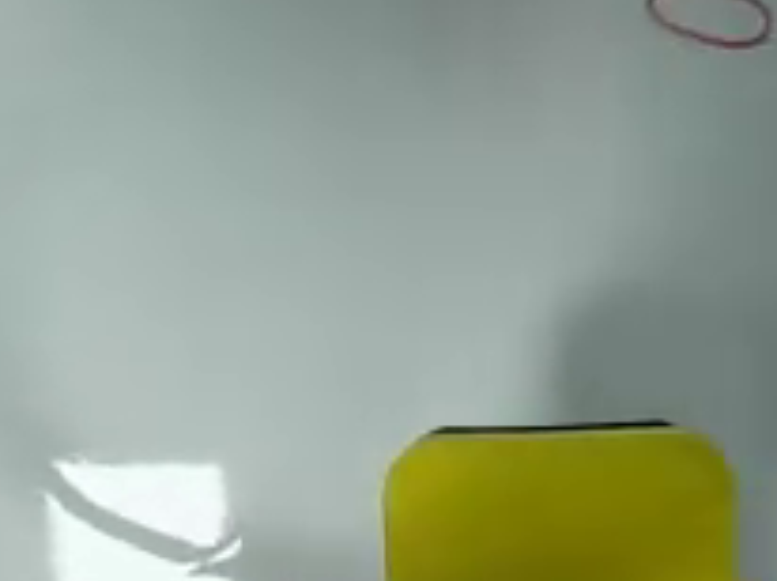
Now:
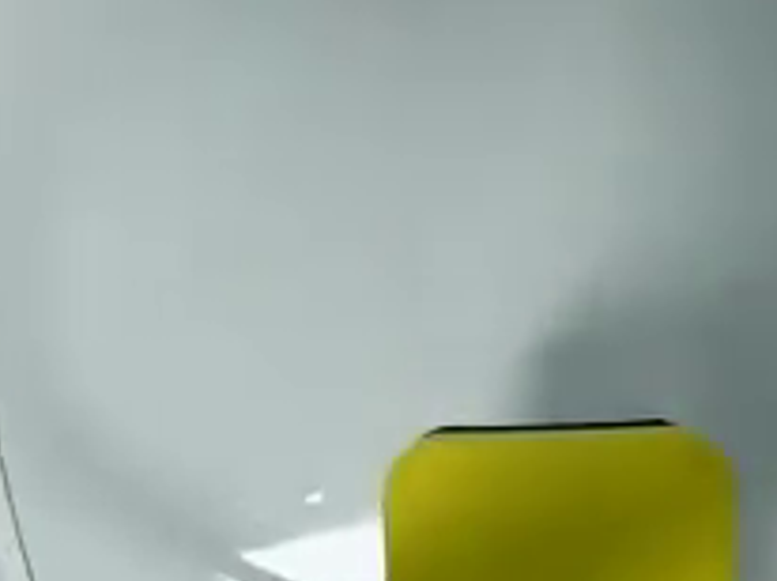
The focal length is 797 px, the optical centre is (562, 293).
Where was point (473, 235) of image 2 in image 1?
out of view
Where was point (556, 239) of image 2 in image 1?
out of view
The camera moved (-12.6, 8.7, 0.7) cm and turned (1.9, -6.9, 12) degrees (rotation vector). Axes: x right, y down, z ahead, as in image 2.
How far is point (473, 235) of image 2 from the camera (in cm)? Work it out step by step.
In image 1: out of view, so can't triangulate
Depth by eye ≈ 17.6 cm
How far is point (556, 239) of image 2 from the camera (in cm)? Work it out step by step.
In image 1: out of view, so can't triangulate
Depth by eye ≈ 17.5 cm
